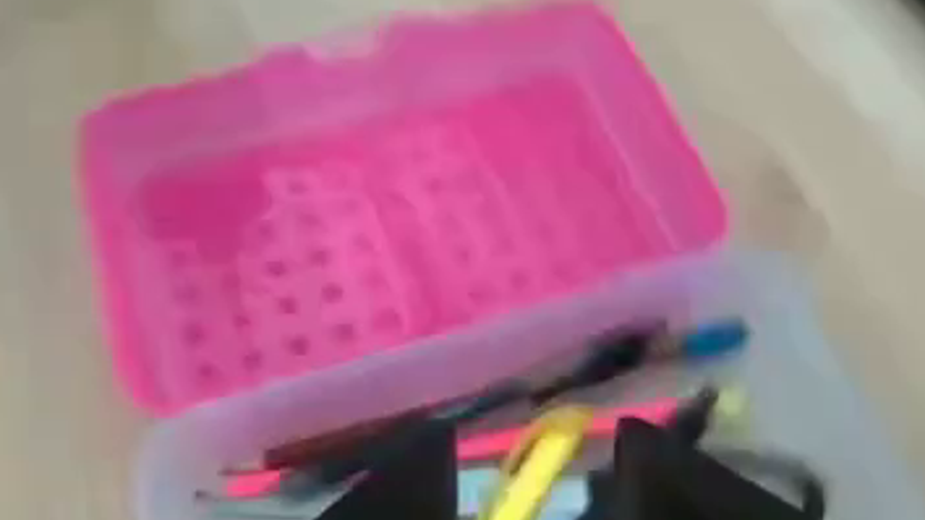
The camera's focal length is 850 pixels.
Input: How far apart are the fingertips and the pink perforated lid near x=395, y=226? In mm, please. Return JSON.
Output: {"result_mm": 208}
